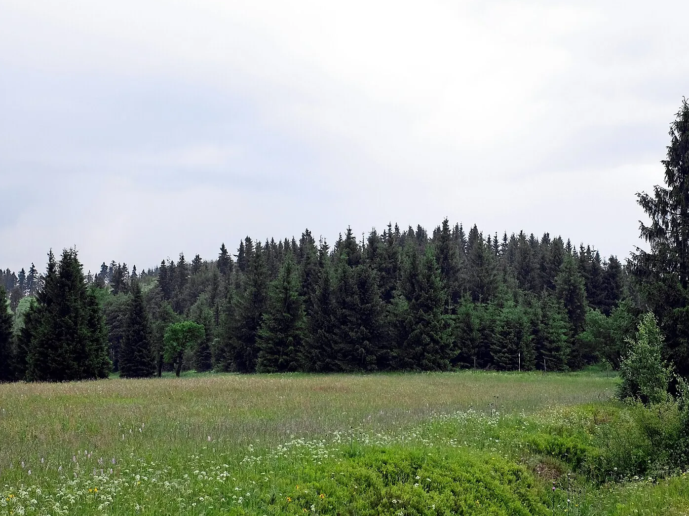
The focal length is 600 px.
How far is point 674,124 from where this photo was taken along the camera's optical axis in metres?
31.1

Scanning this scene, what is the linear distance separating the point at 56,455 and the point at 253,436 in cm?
414

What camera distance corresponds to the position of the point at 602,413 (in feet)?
70.6

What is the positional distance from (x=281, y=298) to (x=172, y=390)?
4510 centimetres

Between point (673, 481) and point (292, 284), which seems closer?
point (673, 481)

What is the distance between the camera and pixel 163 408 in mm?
19192

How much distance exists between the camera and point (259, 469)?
34.2 feet

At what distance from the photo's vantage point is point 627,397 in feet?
80.8

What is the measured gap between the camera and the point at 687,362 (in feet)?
93.6

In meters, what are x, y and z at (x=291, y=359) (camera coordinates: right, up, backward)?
(-5.97, -11.77, -70.07)

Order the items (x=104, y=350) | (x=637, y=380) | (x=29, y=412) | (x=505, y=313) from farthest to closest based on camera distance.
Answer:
(x=505, y=313) > (x=104, y=350) > (x=637, y=380) > (x=29, y=412)

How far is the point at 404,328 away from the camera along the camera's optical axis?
6847 cm

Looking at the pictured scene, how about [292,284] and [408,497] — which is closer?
[408,497]

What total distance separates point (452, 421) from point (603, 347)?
170 feet

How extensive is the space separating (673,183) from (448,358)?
4071 cm

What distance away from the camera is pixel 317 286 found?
80.0 meters

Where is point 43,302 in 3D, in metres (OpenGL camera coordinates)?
(-26.86, -4.05, -56.19)

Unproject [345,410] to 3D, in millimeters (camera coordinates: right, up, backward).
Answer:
(72, -5347, -20975)

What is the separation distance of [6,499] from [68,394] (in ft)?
51.0

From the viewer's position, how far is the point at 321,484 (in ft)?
32.1

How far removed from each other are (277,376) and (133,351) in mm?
33110

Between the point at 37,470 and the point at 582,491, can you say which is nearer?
the point at 37,470

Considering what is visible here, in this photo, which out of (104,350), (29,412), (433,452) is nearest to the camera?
(433,452)
